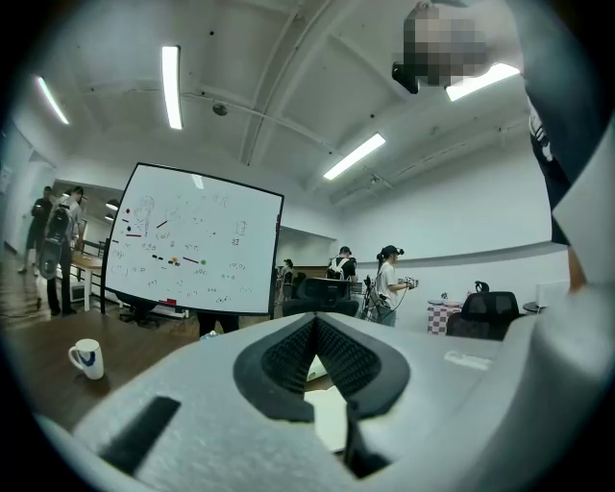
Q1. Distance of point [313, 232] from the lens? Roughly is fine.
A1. 359 cm

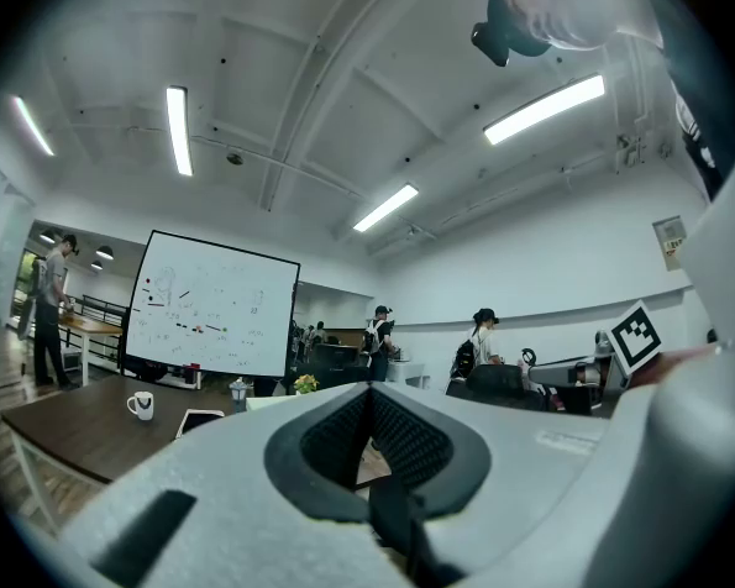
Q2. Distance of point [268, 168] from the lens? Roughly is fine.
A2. 225 cm

